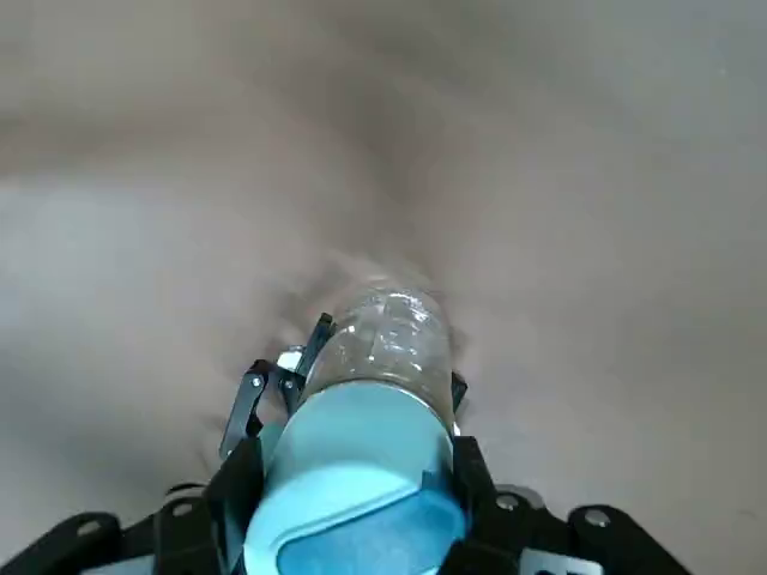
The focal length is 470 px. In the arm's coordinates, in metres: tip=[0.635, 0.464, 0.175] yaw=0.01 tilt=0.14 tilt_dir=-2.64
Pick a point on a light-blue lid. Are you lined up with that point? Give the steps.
Light-blue lid: at (358, 479)
Going straight down, the gripper lands at: (359, 451)
Offset right in the image ≈ 0.006 m
Offset up in the image ≈ 0.011 m, after correcting for the viewing angle (in raw pixels, the point is below the landing spot)
Image right, in the arm's axes = (cos(yaw), sin(yaw)) = (cos(0.01), sin(0.01)) = (1.000, 0.010)
Image up, in the arm's axes = (-sin(yaw), cos(yaw)) = (-0.010, 1.000)
Move = offset right · image right + offset up · image up = 0.006 · (1.000, 0.010) + 0.011 · (-0.010, 1.000) = (0.006, 0.011) m
Target = tip + move = (0.635, 0.464) + (0.006, 0.011) = (0.641, 0.475) m
Distance to move = √(0.006² + 0.011²) = 0.013 m
Lined up (within 0.02 m)? 0.013 < 0.02, so yes
